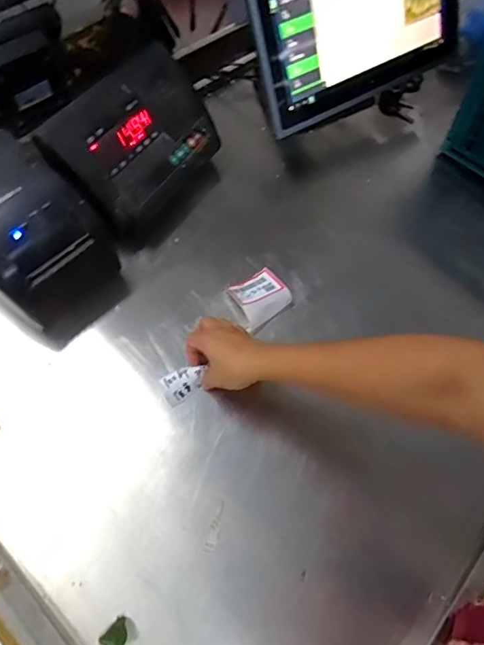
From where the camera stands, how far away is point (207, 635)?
1.638 ft

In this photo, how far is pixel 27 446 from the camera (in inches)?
22.52

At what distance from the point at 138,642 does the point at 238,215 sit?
571 millimetres

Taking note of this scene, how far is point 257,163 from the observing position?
3.228ft

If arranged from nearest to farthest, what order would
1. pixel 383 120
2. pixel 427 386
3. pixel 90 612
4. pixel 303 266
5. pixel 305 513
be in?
pixel 427 386 → pixel 90 612 → pixel 305 513 → pixel 303 266 → pixel 383 120

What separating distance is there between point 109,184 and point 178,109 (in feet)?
0.571

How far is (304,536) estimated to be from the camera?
1.775 feet

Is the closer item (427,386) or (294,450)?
(427,386)

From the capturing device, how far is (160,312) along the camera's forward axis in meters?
0.662

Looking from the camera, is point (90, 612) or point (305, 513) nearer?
point (90, 612)

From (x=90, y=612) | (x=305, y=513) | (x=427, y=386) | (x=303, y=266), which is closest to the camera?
(x=427, y=386)

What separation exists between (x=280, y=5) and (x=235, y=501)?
651mm

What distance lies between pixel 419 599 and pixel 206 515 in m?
0.244

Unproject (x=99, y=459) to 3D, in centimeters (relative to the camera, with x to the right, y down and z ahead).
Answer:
(-16.3, 15.7, 57.0)

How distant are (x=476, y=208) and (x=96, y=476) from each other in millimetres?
726

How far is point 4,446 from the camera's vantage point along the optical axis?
0.570 m

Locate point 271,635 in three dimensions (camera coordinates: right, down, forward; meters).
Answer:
(0.031, 0.315, 0.503)

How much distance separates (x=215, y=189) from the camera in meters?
0.782

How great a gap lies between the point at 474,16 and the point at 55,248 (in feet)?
3.027

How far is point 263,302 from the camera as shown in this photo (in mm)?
656

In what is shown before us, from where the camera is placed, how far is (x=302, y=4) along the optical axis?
642 millimetres

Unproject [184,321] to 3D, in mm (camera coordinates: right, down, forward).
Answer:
(-77, -2, 656)
